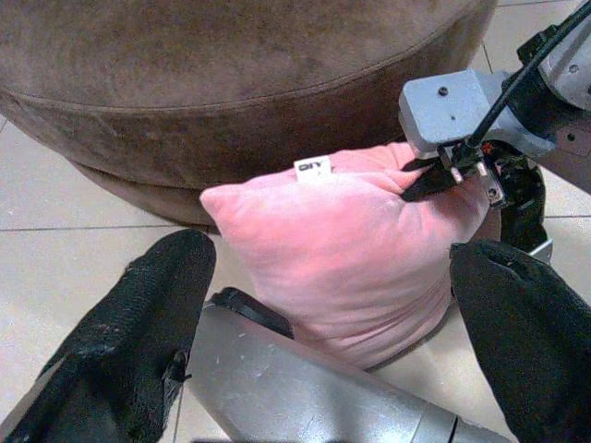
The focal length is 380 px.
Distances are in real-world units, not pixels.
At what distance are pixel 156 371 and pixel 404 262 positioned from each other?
0.310 m

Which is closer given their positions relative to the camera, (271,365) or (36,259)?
(271,365)

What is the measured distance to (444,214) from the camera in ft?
1.148

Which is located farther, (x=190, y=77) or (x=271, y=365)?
(x=190, y=77)

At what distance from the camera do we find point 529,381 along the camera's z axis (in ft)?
0.237

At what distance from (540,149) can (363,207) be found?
0.438 ft

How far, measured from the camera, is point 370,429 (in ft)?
0.512

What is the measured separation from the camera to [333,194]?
31.7 cm

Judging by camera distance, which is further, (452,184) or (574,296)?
(452,184)

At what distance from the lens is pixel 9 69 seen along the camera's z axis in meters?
0.367

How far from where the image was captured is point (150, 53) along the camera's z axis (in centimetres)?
32.4

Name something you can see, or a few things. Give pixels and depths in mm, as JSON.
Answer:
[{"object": "small white tag", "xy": [312, 166], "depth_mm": 324}]

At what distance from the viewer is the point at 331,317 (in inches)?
15.93

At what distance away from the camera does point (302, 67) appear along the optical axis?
1.052ft

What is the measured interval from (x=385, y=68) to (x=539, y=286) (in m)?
0.311

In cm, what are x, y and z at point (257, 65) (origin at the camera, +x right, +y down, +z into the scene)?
(-3.7, -13.1, 32.0)

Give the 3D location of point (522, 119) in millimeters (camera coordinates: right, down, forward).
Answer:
(145, -66, 245)

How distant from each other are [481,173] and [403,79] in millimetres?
145
